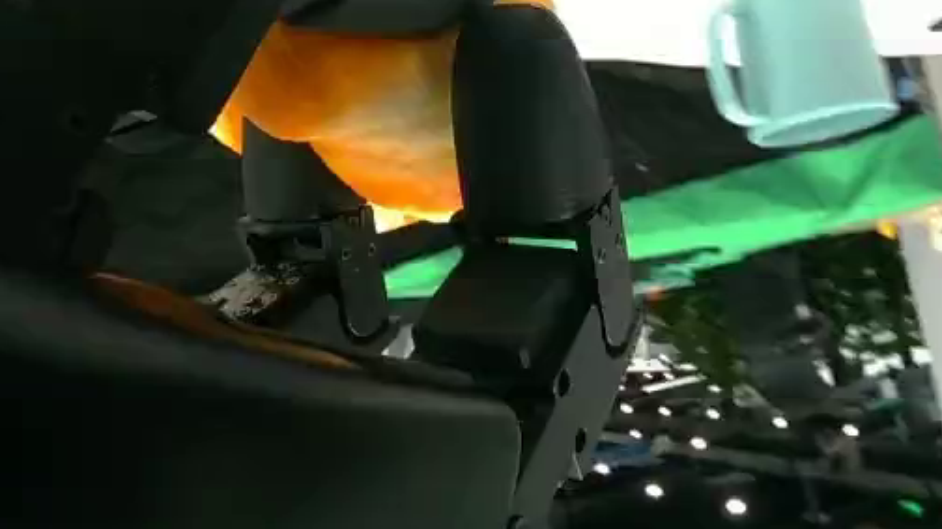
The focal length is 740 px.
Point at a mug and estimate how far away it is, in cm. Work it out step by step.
Position in the image: (815, 83)
Edge pixels: (709, 81), (864, 22)
Size in the image = sqrt((864 - 709)^2 + (81 - 22)^2) = 166 px
Real size ≈ 8.7 cm
Depth = focal length * real size / size in the image = 740 * 8.7 / 166 = 38.8 cm
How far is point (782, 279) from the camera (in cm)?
238.4
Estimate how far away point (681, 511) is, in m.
4.297
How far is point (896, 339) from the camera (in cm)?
441.3
